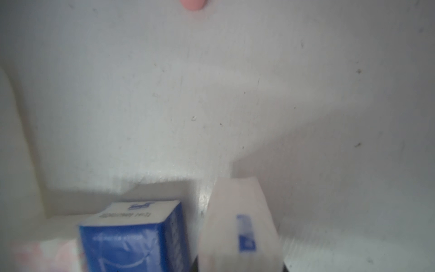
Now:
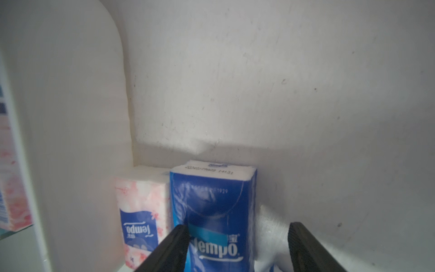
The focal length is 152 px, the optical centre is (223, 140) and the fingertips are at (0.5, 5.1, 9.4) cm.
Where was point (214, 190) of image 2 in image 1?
[128, 238]
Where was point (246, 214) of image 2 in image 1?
[164, 255]
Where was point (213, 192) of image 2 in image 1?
[128, 240]
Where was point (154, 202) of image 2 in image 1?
[64, 262]
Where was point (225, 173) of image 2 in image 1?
[142, 216]
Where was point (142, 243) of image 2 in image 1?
out of view
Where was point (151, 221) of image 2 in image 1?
out of view
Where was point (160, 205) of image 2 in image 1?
[73, 263]
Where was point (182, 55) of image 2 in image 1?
[88, 95]
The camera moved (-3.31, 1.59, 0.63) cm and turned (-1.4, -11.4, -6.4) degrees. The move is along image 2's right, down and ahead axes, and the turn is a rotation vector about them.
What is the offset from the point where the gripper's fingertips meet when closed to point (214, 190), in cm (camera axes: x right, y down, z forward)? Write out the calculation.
Match in image 1: (128, 238)
Lens distortion: small
With the camera's turn undone = (128, 238) rotated by (1.4, 11.4, 6.4) degrees = (158, 215)
Parallax in x = 158 - 214 = -56 px
Pixels from centre = 158 - 223 = -65 px
Depth = (focal length * move right - pixels from centre * move ahead) / parallax = (152 * (-3.31) - (-65) * 0.63) / (-56) = (-503.12 - (-40.95)) / (-56) = -462.17 / (-56) = 8.3 cm
Right of the camera = (x - centre x) * depth / focal length = (214 - 223) * 8.3 / 152 = -0.5 cm
Down from the camera = (y - centre y) * depth / focal length = (190 - 140) * 8.3 / 152 = 2.7 cm
From the fingertips = (right, down, depth) - fingertips = (-0.5, 2.7, 8.3) - (0.5, 5.1, 9.4) = (-1.0, -2.4, -1.1) cm
Between the fingers? no
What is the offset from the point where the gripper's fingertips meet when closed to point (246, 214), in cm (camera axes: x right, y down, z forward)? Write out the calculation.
Match in image 1: (164, 255)
Lens distortion: small
With the camera's turn undone = (164, 255) rotated by (1.4, 11.4, 6.4) degrees = (186, 238)
Parallax in x = 186 - 246 = -60 px
Pixels from centre = 186 - 223 = -37 px
Depth = (focal length * move right - pixels from centre * move ahead) / parallax = (152 * (-3.31) - (-37) * 0.63) / (-60) = (-503.12 - (-23.31)) / (-60) = -479.81 / (-60) = 8.0 cm
Right of the camera: about 1.2 cm
Down from the camera: about 3.6 cm
From the fingertips = (right, down, depth) - fingertips = (1.2, 3.6, 8.0) - (0.5, 5.1, 9.4) = (0.7, -1.5, -1.4) cm
Between the fingers? no
